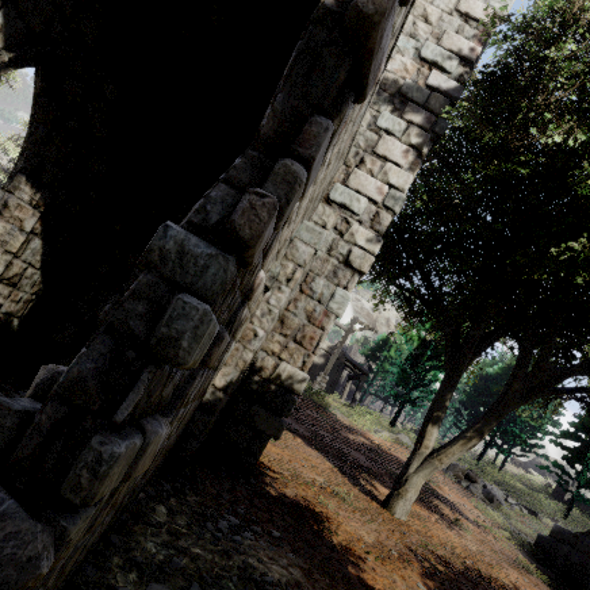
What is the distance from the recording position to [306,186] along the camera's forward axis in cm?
357

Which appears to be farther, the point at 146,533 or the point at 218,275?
the point at 146,533

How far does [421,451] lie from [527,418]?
29.9 metres

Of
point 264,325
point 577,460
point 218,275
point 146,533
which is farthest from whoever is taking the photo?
point 577,460

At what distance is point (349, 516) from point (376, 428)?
1251 cm

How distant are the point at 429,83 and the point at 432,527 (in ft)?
29.6

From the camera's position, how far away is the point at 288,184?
9.94 feet

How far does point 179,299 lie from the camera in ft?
7.74

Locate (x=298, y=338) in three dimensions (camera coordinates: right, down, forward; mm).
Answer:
(36, 792, 7577)

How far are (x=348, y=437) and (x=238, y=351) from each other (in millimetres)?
10214

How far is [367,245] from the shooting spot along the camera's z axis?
8.00m

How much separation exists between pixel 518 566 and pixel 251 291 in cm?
995

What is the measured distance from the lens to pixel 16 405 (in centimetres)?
216

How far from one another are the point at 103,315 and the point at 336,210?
14.6 ft

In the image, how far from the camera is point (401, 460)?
581 inches

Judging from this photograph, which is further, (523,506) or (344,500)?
(523,506)

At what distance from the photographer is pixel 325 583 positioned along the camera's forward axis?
15.5 feet

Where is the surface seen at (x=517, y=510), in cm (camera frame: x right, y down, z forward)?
(948, 931, 1856)

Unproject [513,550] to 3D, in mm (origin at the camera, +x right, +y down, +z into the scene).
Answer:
(5717, 6738, 11289)

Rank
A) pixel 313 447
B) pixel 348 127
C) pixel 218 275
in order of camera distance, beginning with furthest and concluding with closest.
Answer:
pixel 313 447, pixel 348 127, pixel 218 275

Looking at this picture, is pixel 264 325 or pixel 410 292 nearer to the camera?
pixel 264 325

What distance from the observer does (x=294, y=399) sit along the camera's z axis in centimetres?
729

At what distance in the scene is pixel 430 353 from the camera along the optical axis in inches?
1176
